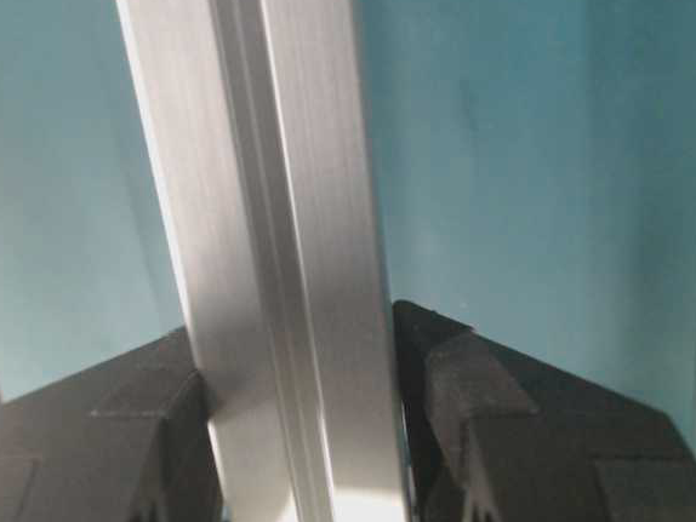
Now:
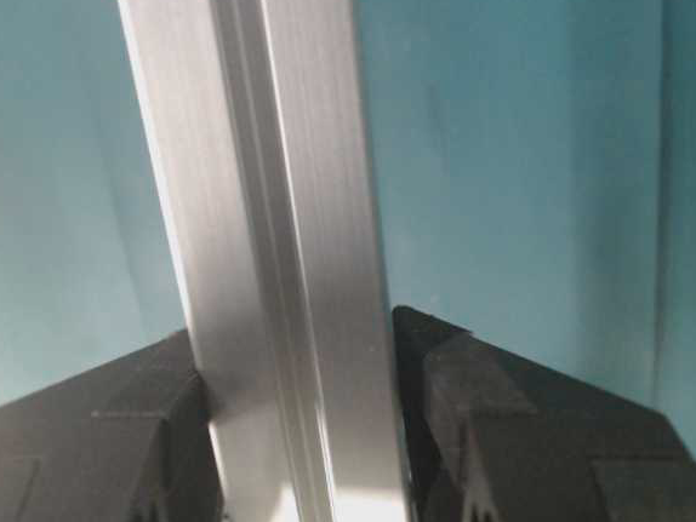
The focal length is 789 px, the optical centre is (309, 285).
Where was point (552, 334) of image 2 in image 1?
[586, 342]
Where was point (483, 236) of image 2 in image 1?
[515, 239]
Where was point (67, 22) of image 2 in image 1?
[83, 11]
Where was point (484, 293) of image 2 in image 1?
[515, 298]
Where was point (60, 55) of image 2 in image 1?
[76, 45]
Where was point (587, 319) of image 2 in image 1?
[624, 327]
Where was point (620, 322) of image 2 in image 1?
[659, 331]
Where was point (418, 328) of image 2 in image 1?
on the gripper
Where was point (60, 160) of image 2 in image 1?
[75, 154]
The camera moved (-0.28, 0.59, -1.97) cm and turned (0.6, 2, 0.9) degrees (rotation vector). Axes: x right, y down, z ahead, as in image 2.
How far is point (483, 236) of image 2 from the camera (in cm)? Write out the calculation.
In image 1: (515, 239)
Lens distortion: small
With the camera's turn undone = (515, 239) rotated by (-0.6, -2, -0.9) degrees = (485, 245)
Shift in y = 245 - 236 = 9 px, too small to triangulate
Estimated depth ≈ 48.0 cm
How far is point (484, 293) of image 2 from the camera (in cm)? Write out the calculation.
In image 1: (515, 298)
Lens distortion: small
With the camera's turn undone = (515, 298) rotated by (-0.6, -2, -0.9) degrees = (486, 303)
Shift in y = 303 - 293 = 10 px
Pixels from centre = 303 - 285 = 18 px
Depth = (focal length · move down - pixels from centre · move ahead) / shift = (789 · 0.59 - 18 · (-1.97)) / 10 = (465.51 - (-35.46)) / 10 = 500.97 / 10 = 50.1 cm
